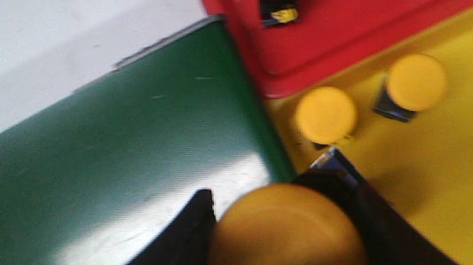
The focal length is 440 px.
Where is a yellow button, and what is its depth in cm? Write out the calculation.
Location: (417, 83)
Opposite edges: (387, 82), (446, 82)
Apparent size = 446 − 387 = 59 px
True size ≈ 3.7 cm
Distance from the camera = focal length × true size / apparent size = 440 × 3.7 / 59 = 27.6 cm
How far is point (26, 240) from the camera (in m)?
0.288
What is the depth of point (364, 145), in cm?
34.9
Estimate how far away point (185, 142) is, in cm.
29.2
